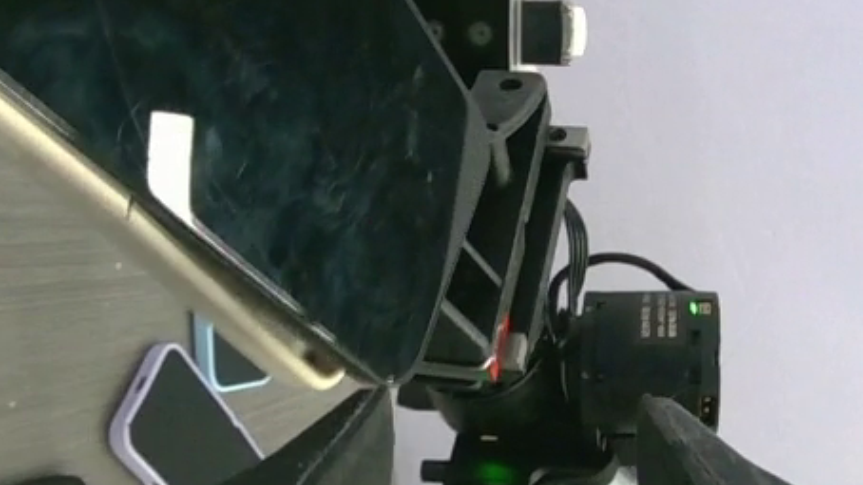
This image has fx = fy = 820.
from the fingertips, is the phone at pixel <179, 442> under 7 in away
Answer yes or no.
No
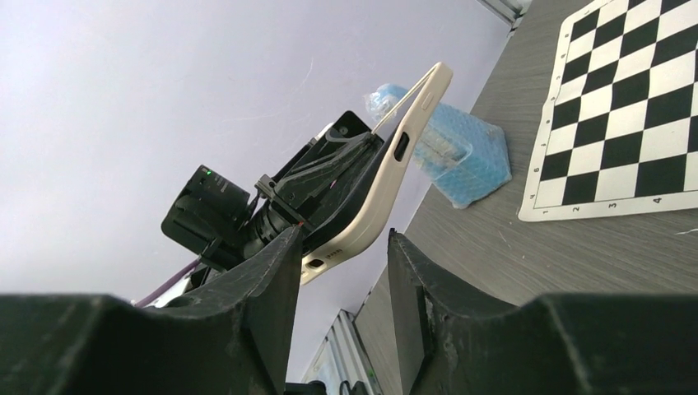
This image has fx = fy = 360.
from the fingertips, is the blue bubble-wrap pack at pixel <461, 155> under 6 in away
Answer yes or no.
No
